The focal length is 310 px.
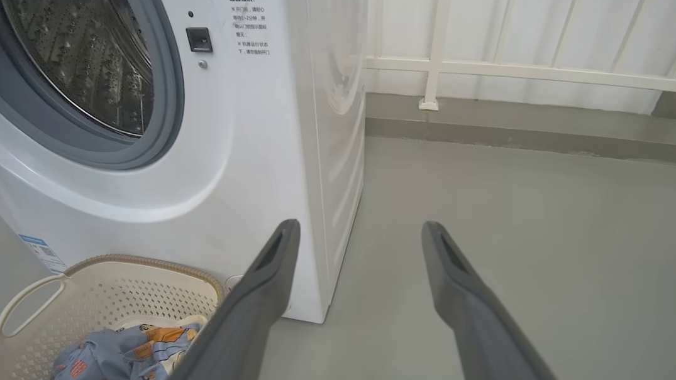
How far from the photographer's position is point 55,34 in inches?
18.60

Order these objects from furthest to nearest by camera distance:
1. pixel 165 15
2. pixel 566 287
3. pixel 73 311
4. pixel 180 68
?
pixel 566 287
pixel 73 311
pixel 180 68
pixel 165 15

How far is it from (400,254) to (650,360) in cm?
42.6

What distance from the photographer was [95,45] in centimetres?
52.9

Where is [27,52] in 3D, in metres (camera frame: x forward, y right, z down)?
(0.418, -0.437, -0.193)

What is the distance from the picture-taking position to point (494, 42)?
3.074ft

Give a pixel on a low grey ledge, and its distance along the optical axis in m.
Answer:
[514,125], 0.952 m

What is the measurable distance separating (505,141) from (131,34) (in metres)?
1.005

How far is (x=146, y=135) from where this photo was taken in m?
0.363

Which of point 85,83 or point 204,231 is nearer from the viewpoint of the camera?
point 204,231

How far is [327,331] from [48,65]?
59.5 cm

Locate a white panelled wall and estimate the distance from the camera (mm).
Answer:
(578, 10), 821 mm

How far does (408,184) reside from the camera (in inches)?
32.58

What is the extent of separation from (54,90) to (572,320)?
90.0 cm

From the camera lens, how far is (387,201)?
774 mm

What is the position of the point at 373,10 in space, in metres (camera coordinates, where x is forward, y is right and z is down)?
(0.937, 0.112, -0.563)

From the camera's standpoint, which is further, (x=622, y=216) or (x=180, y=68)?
(x=622, y=216)

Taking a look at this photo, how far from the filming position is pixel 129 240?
473mm

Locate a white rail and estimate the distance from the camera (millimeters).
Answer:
(546,73), 906 millimeters

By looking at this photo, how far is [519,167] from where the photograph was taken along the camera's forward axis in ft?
2.851
